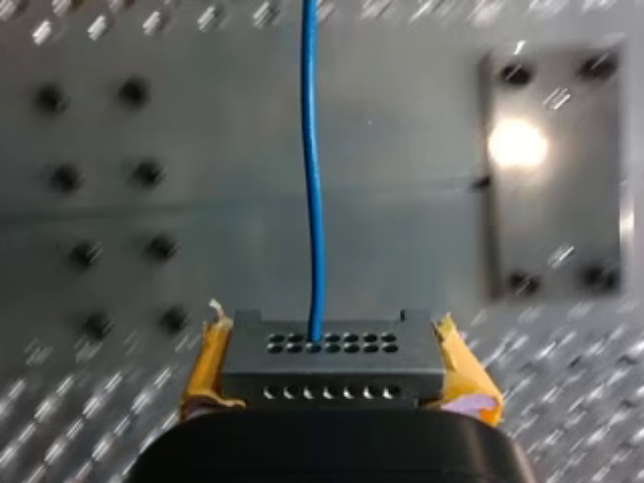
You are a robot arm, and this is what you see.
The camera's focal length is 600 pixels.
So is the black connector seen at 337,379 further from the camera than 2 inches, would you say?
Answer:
Yes
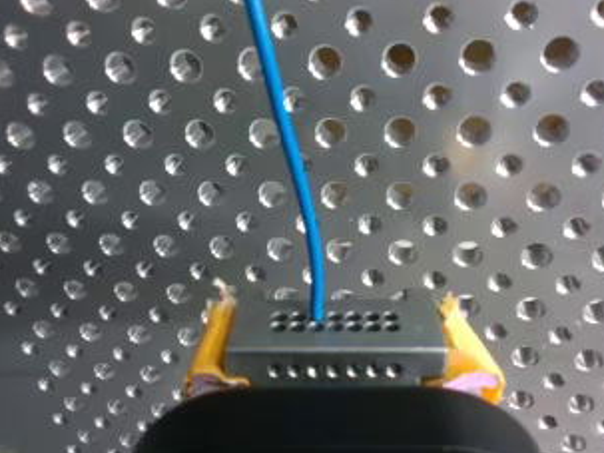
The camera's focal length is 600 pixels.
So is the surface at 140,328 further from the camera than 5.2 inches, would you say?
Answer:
Yes
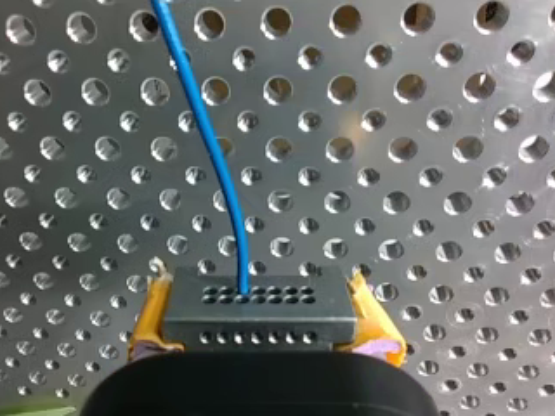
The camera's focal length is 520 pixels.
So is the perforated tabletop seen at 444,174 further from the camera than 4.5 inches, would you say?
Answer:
Yes
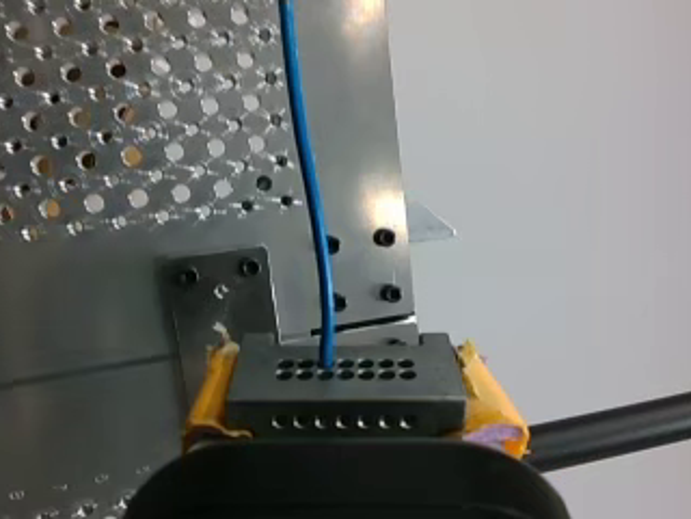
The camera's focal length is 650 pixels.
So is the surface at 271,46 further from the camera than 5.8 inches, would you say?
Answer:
Yes
